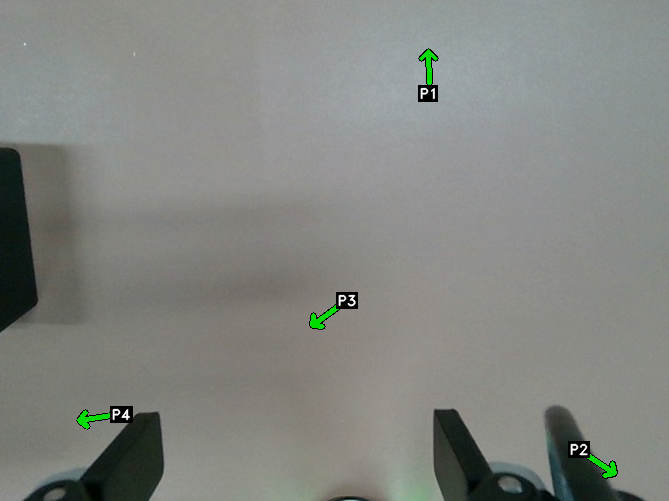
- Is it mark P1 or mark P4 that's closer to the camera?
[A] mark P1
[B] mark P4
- [A]
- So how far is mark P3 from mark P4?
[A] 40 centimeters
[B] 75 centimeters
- [A]
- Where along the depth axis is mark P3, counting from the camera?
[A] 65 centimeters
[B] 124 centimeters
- [A]
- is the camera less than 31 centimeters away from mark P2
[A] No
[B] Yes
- [A]
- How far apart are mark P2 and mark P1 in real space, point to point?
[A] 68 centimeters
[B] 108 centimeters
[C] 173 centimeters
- [A]
